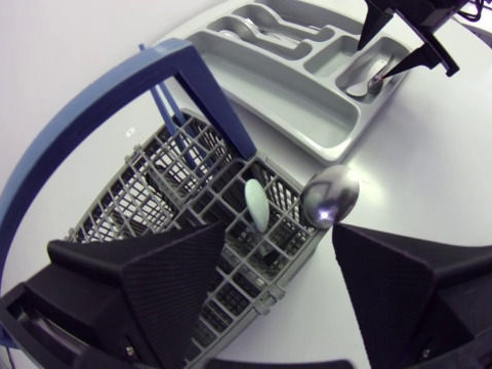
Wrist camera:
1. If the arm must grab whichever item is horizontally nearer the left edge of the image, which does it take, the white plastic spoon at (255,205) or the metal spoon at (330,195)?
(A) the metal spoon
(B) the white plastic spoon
B
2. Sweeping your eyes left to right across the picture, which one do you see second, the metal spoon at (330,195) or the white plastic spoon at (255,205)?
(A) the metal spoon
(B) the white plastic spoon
A
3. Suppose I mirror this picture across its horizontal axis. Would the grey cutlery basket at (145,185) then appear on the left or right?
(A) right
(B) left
B
